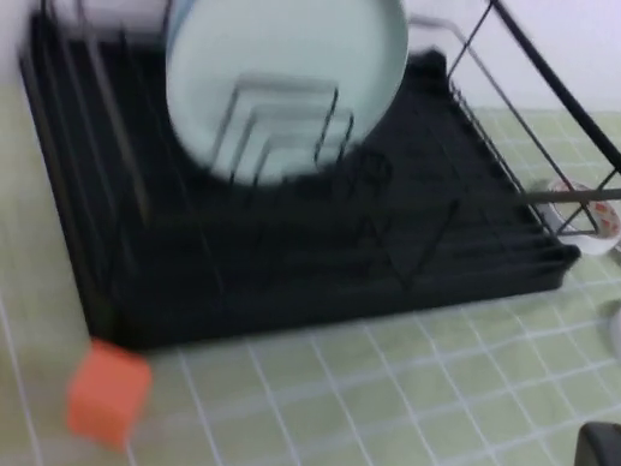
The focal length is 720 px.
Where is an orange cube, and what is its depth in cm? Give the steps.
Location: (107, 389)
Edge pixels: (71, 380), (142, 408)
Span in the image = sqrt((142 - 71)^2 + (408 - 380)^2) = 76 px
True span ≈ 4.4 cm
Depth = focal length * true span / span in the image = 720 * 4.4 / 76 = 41.7 cm
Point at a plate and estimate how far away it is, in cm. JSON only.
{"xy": [288, 72], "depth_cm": 58.1}
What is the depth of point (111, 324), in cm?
48.2
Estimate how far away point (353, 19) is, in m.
0.57
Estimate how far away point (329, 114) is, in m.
0.62
